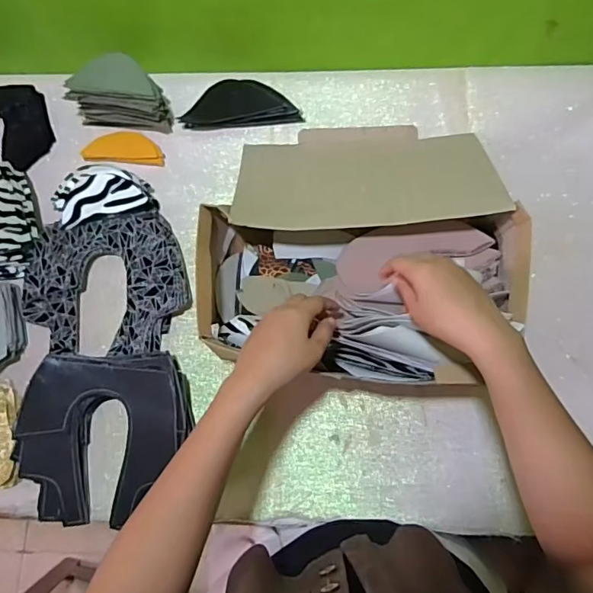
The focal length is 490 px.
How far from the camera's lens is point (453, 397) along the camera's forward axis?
57.0 centimetres

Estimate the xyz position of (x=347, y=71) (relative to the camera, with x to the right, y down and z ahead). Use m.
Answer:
(0.073, -0.320, 0.690)

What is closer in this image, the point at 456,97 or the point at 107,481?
the point at 107,481

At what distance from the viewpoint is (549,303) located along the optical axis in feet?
1.95

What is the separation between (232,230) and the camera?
1.991 ft

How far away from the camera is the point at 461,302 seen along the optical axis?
0.40 metres

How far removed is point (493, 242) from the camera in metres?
0.57

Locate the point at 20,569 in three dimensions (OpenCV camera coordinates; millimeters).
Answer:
(-676, 669, 1190)

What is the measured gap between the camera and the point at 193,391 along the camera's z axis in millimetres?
591

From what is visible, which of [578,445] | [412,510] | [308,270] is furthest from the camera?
[308,270]

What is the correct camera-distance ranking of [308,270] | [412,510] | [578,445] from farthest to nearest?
[308,270], [412,510], [578,445]

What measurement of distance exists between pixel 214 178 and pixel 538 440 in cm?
49.4

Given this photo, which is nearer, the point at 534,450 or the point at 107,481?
the point at 534,450

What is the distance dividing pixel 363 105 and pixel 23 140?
1.547 feet

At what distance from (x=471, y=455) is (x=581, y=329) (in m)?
0.20

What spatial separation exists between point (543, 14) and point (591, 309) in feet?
1.21

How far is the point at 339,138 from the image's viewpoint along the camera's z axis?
2.210ft

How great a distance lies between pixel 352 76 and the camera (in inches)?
27.33

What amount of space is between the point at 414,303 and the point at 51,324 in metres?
0.44

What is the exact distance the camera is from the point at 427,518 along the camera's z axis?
21.26 inches

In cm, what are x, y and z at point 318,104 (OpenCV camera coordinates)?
(3.1, -26.9, 68.3)

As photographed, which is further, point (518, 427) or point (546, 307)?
point (546, 307)

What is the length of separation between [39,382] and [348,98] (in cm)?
54.4
